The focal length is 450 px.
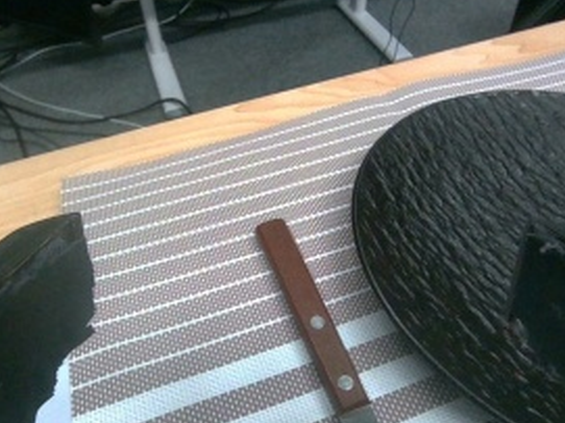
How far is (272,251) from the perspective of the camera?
0.704 ft

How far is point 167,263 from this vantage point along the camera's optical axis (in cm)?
22.3

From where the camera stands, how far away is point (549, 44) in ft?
1.267

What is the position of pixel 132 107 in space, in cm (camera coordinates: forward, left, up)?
(142.2, 48.0, 33.2)

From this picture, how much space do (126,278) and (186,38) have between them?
1657 millimetres

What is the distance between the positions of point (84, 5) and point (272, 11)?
2.556 feet

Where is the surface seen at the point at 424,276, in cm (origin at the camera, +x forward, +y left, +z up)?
(19.8, -6.1, -2.8)

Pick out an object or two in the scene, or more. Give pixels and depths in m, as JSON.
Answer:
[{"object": "knife", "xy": [315, 330], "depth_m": 0.187}]

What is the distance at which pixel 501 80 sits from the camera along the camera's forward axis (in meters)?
0.325

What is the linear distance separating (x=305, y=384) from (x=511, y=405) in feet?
0.241

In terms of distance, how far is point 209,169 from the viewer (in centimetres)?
27.0

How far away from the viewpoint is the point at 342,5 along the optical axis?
5.885ft

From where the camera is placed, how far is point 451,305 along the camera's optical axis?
190mm

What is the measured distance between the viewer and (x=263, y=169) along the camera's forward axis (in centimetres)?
26.8

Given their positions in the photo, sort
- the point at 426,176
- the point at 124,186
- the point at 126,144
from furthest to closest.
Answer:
the point at 126,144
the point at 124,186
the point at 426,176

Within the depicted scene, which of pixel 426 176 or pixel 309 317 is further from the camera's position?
pixel 426 176

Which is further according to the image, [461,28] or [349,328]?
[461,28]

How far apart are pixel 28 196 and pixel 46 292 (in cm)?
23.4
